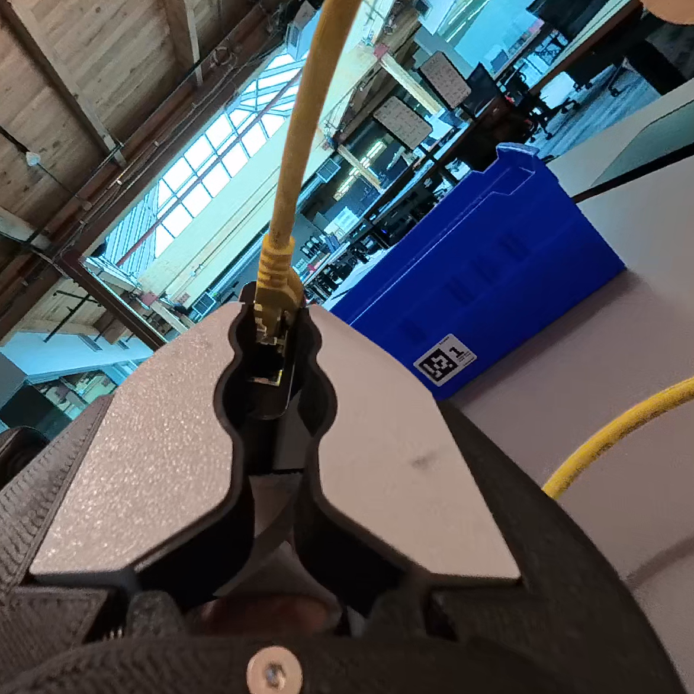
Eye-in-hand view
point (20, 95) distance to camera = 3360mm
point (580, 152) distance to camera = 683mm
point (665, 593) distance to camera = 175mm
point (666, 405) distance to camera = 197mm
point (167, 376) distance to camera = 95mm
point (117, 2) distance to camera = 3571mm
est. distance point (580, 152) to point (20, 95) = 4277mm
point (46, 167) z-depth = 4243mm
